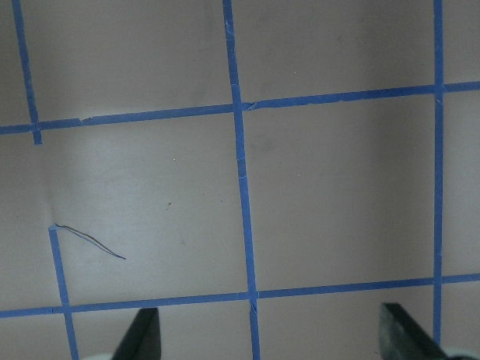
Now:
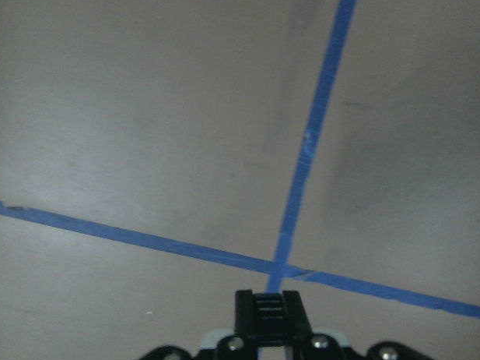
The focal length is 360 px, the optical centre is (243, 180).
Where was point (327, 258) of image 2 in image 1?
[262, 91]
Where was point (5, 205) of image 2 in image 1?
[80, 120]
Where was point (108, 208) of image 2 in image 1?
[135, 102]
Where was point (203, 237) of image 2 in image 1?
[190, 101]
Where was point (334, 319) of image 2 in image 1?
[281, 127]
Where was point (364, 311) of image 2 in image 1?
[296, 116]
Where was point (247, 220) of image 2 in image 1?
[210, 84]
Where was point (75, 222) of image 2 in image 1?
[120, 116]
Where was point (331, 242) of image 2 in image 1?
[260, 80]
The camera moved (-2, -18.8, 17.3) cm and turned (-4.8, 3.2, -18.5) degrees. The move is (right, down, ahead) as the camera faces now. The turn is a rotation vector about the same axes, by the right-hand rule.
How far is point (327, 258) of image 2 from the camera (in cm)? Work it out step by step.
Same point in image 1: (262, 91)
Lens distortion: small
Corrected for the turn = (262, 91) rotated by (4.8, -3.2, 18.5) degrees = (275, 67)
Shift in y = 67 - 258 = -191 px
Pixels from centre = 67 - 180 = -113 px
Depth = (focal length * move down - pixels from centre * move ahead) / shift = (360 * (-18.8) - (-113) * 17.3) / (-191) = (-6768 - (-1954.9)) / (-191) = -4813.1 / (-191) = 25.2 cm
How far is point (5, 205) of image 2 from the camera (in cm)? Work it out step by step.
Same point in image 1: (80, 120)
Lens distortion: small
Corrected for the turn = (80, 120) rotated by (4.8, -3.2, 18.5) degrees = (85, 32)
Shift in y = 32 - 205 = -173 px
Pixels from centre = 32 - 180 = -148 px
Depth = (focal length * move down - pixels from centre * move ahead) / shift = (360 * (-18.8) - (-148) * 17.3) / (-173) = (-6768 - (-2560.4)) / (-173) = -4207.6 / (-173) = 24.3 cm
